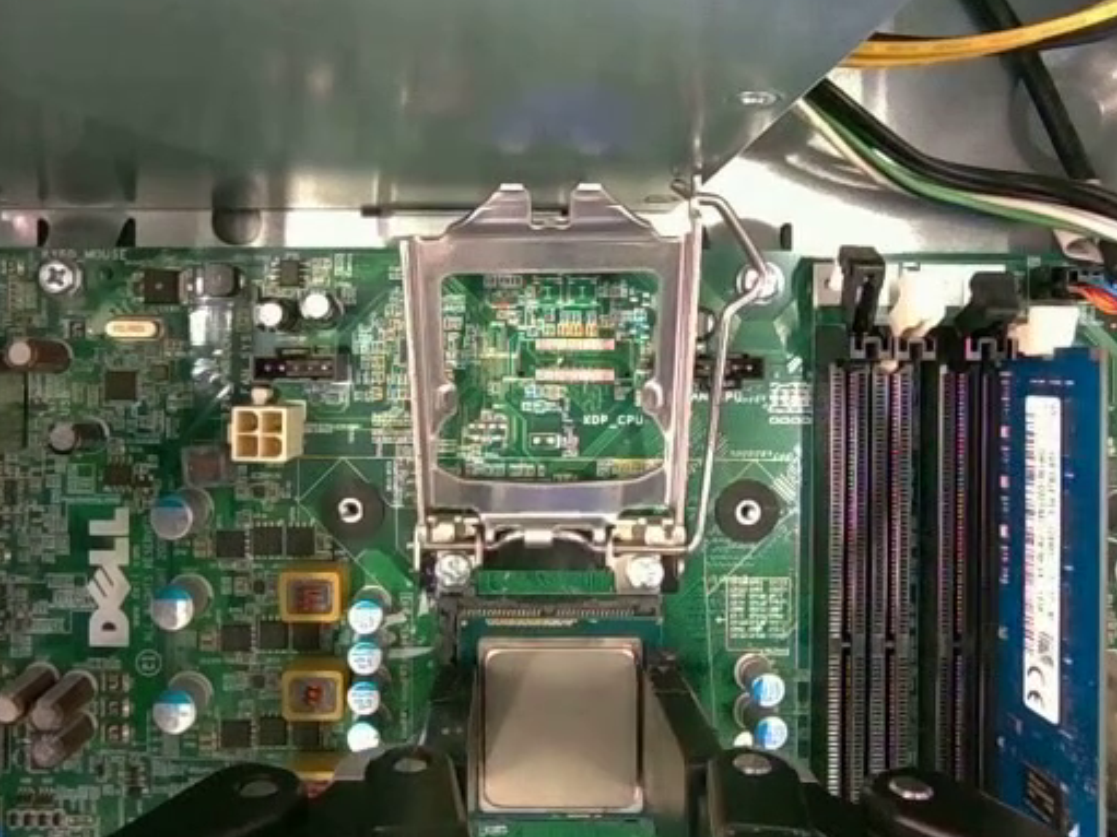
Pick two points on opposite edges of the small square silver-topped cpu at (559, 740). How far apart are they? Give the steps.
Actual span ~ 3.1 cm
Edge pixels: (559, 641), (559, 811)
Span in the image = 811 - 641 = 170 px
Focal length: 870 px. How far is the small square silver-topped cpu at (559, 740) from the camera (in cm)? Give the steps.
Distance = focal length * actual span / span in the image = 870 * 3.1 / 170 = 15.9 cm
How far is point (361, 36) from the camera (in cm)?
7.9
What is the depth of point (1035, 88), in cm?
17.1
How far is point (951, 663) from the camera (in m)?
0.159
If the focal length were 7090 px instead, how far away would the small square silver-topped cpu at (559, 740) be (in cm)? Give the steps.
Distance = focal length * actual span / span in the image = 7090 * 3.1 / 170 = 129.3 cm
